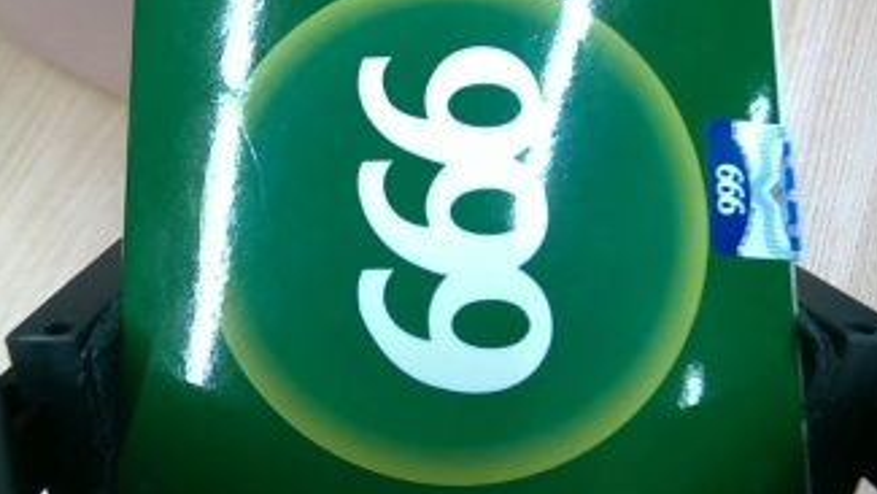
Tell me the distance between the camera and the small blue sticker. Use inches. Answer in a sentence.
From where the picture was taken, the small blue sticker is about 2.9 in away.
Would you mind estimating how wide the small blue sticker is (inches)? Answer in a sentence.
The physical width of the small blue sticker comes out to 0.4 in.
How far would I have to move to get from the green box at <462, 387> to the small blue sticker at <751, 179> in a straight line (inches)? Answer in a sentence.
A string stretched from the green box at <462, 387> to the small blue sticker at <751, 179> would measure 1.8 in.
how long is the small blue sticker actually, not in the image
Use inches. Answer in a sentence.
The span of the small blue sticker along its longest direction is 0.7 in.
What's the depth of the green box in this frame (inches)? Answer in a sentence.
The distance between the lens and the green box is 2.8 in.
